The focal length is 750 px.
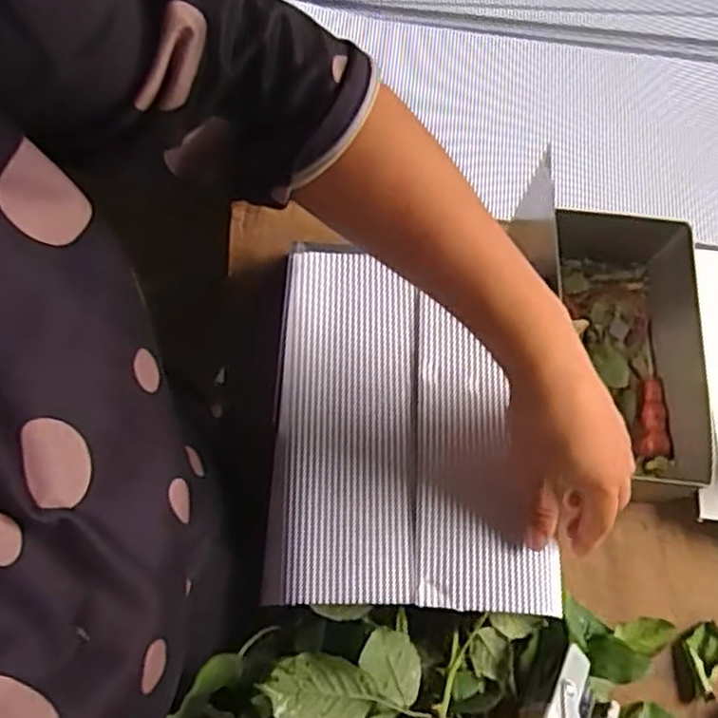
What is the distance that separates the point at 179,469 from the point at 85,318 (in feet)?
0.248

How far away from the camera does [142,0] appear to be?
27.9 centimetres

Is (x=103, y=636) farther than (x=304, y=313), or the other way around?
(x=304, y=313)

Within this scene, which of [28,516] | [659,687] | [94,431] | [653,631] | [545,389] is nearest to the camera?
[28,516]

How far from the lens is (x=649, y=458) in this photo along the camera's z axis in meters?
0.568

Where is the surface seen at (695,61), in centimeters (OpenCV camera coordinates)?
(33.8, -29.9, 75.4)

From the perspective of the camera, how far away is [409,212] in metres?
0.338

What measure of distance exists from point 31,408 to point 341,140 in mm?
165

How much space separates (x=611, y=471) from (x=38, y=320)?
0.889 ft

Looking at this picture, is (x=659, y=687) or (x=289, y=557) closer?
(x=289, y=557)

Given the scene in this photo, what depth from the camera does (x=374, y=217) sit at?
0.347 m

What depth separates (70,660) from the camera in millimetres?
251

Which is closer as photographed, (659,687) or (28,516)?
(28,516)

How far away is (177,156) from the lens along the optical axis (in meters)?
0.333

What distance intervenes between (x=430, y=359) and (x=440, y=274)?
95 mm

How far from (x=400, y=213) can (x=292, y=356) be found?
5.35 inches

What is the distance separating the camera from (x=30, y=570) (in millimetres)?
256

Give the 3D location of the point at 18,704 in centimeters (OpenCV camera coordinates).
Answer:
(-10.6, 10.8, 23.4)

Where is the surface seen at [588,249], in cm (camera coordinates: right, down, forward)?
(19.3, -9.2, 63.3)

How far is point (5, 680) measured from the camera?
0.236m

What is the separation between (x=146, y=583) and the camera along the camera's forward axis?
11.18 inches

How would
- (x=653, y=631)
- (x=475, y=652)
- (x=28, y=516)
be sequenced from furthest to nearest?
(x=653, y=631)
(x=475, y=652)
(x=28, y=516)

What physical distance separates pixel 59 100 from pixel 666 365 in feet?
1.734
